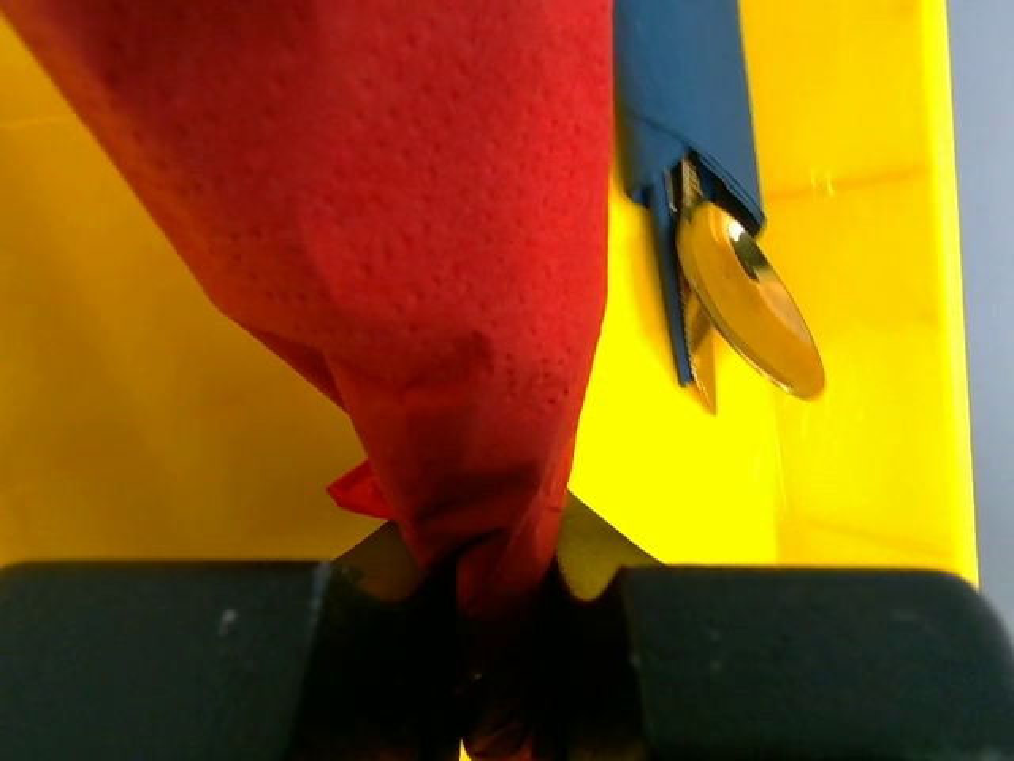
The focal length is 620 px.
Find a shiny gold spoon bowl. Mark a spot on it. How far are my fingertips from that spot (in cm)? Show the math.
Where the fingertips would meet: pixel (494, 460), depth ≈ 14.9 cm
Shiny gold spoon bowl: pixel (745, 297), depth ≈ 17.3 cm
Forward = object depth − fingertip depth = 17.3 − 14.9 = 2.4 cm
Right of the fingertips ≈ 6.9 cm
Down from the fingertips ≈ -4.2 cm
Total distance = √(forward² + right² + down²) = √(2.4² + 6.9² + (-4.2)²) = 8.4 cm
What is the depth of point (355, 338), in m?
0.06
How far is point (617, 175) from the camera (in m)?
0.17
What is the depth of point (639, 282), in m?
0.18
